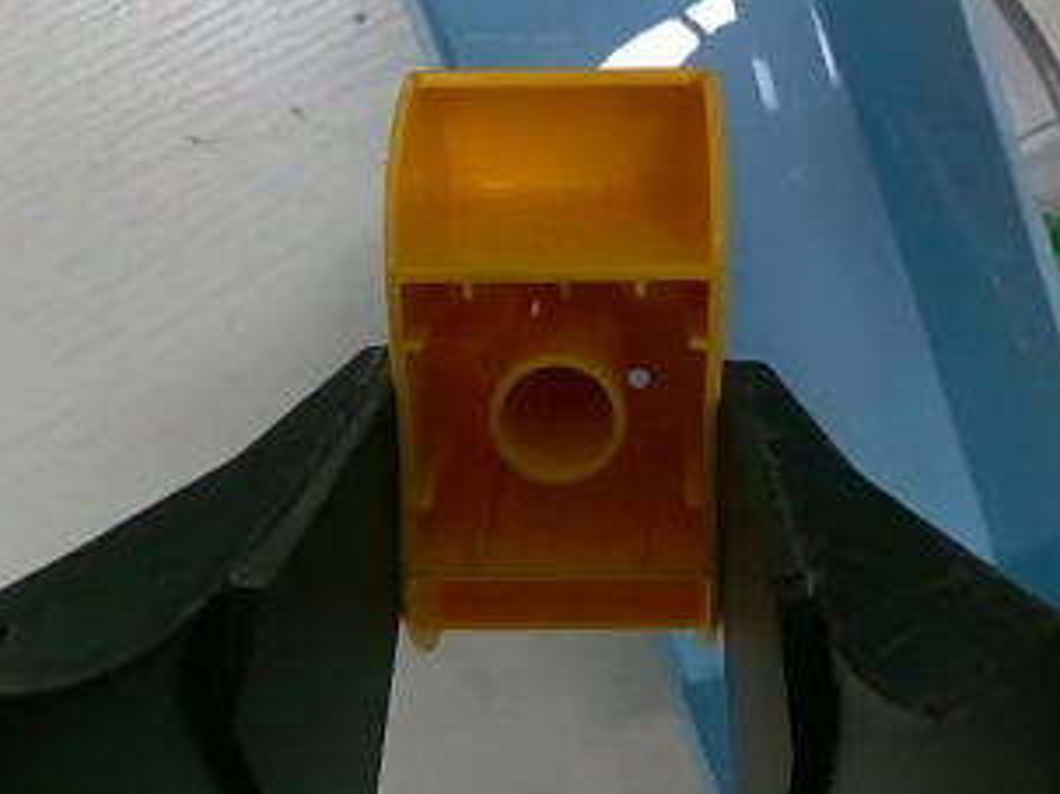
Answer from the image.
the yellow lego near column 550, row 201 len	2.2in
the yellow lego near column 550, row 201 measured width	1.2in
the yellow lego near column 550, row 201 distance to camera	5.4in
